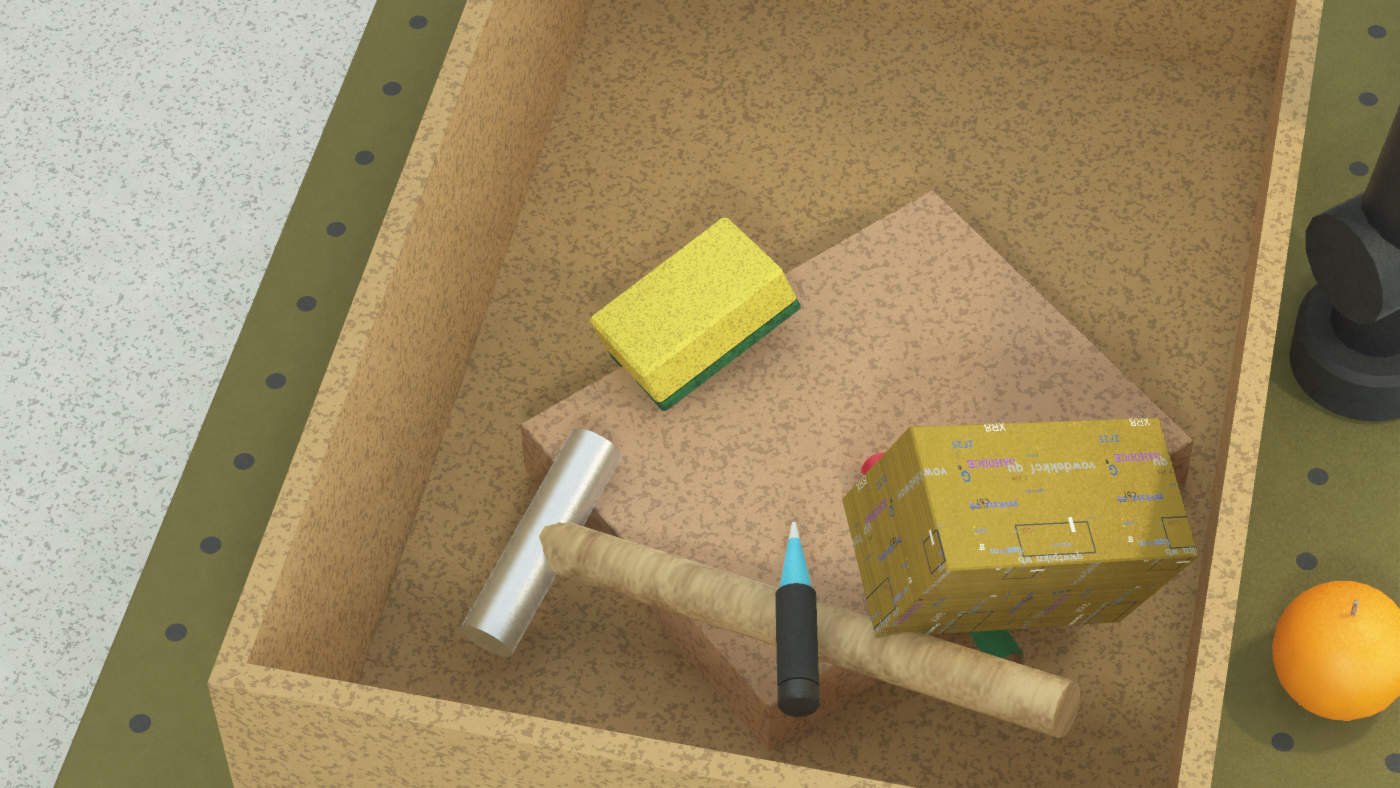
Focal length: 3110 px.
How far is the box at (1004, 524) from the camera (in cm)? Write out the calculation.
Actual size ≈ 14.4 cm
Opposite edges: (851, 535), (1185, 513)
Size in pixels = √((1185 − 851)² + (535 − 513)²) = 335 px
Depth = focal length × actual size / size in pixels = 3110 × 14.4 / 335 = 133.7 cm
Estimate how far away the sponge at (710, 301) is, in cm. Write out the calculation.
Actual size ≈ 8.8 cm
Opposite edges: (624, 367), (769, 257)
Size in pixels = √((769 − 624)² + (367 − 257)²) = 182 px
Depth = focal length × actual size / size in pixels = 3110 × 8.8 / 182 = 150.4 cm
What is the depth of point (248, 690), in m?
1.251
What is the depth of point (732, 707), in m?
1.436
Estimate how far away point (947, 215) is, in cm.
157.3
